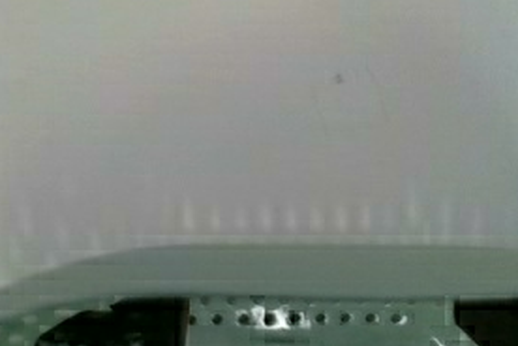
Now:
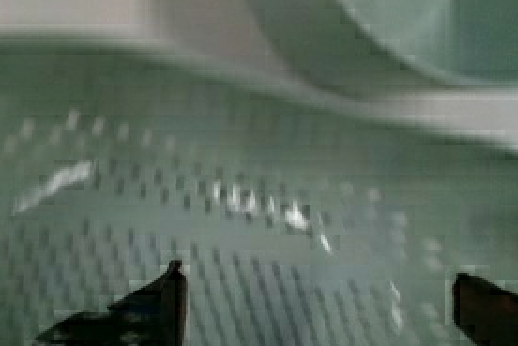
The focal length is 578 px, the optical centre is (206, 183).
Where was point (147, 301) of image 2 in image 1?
on the gripper
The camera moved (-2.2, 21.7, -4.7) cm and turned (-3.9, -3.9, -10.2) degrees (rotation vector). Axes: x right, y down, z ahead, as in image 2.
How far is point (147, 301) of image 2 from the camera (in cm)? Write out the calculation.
Match in image 1: it moves with the camera, so can't triangulate
Depth ≈ 13.2 cm
